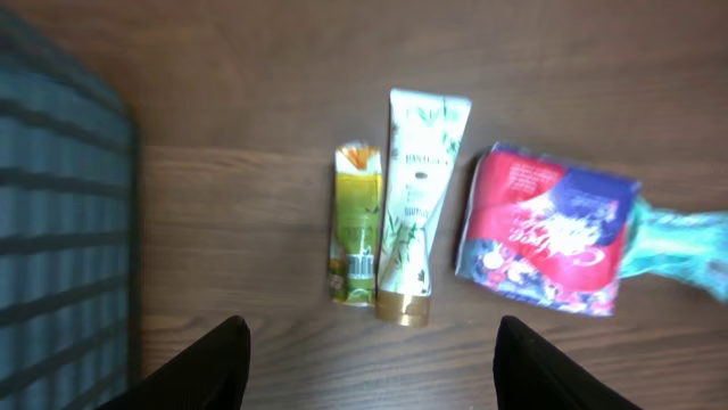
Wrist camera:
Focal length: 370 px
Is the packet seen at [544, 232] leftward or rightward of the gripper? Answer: right
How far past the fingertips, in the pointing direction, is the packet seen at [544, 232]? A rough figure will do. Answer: 19 centimetres
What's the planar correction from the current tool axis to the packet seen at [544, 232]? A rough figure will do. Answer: right: 15 centimetres and down: 8 centimetres
